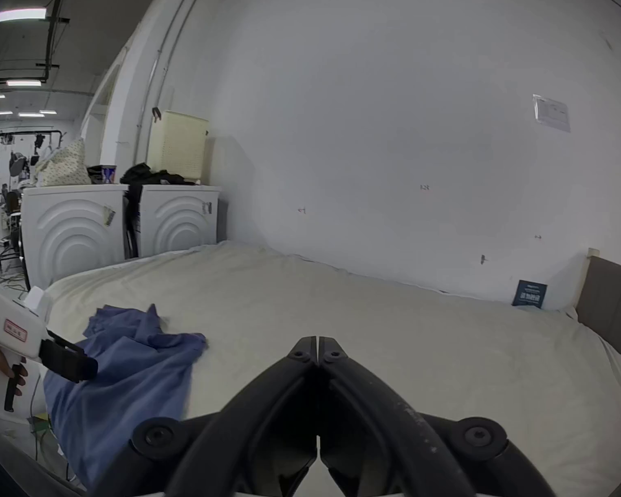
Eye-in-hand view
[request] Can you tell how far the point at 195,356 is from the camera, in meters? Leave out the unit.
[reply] 0.412
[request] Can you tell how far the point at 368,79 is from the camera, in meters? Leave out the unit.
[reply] 0.995
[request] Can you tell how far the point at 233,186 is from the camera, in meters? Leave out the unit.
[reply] 1.559
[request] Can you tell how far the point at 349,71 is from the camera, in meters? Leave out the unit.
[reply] 1.037
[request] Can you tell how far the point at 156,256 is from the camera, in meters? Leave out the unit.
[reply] 0.935
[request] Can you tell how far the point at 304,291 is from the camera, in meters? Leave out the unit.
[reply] 0.816
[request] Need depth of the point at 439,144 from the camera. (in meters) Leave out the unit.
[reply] 0.896
